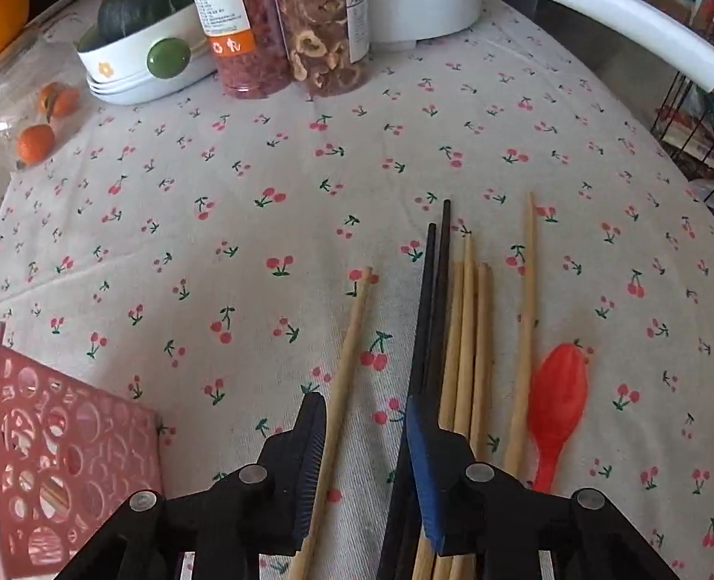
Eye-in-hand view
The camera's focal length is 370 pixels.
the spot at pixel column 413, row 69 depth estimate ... 10 inches.
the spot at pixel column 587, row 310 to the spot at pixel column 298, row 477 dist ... 6 inches.
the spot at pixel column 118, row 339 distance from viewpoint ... 7 inches.
